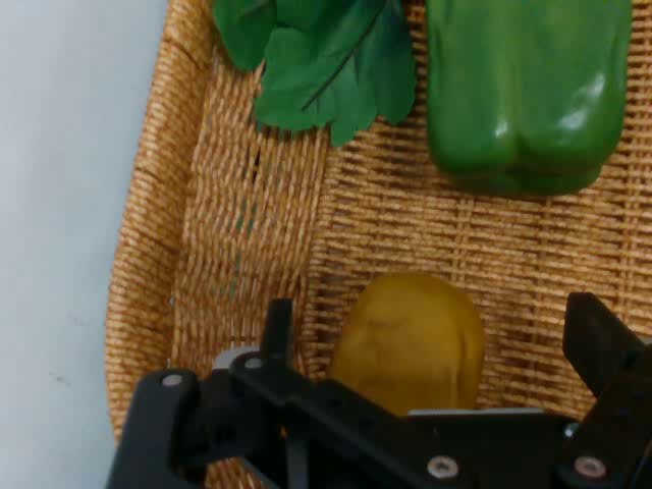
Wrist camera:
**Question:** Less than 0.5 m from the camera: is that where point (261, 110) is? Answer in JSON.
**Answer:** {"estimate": true}

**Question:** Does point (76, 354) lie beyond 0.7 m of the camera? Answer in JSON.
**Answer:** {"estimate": false}

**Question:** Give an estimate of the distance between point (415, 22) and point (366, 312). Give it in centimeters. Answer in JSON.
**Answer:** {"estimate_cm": 13.8}

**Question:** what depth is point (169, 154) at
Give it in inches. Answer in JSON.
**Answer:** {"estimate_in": 8.2}

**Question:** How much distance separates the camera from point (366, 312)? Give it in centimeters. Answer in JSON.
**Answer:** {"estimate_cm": 19.1}

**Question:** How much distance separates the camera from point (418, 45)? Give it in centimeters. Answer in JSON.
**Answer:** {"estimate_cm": 26.0}

